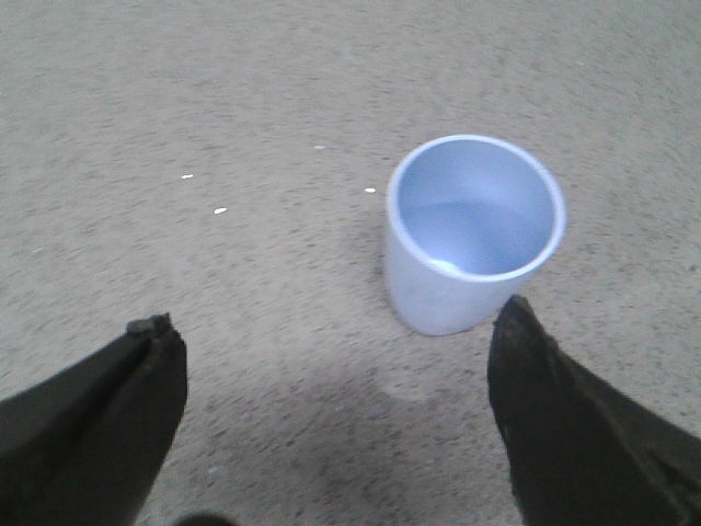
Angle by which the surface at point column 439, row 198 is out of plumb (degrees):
1
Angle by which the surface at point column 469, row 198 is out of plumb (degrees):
0
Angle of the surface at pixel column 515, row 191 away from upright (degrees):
7
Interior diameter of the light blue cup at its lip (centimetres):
7.3
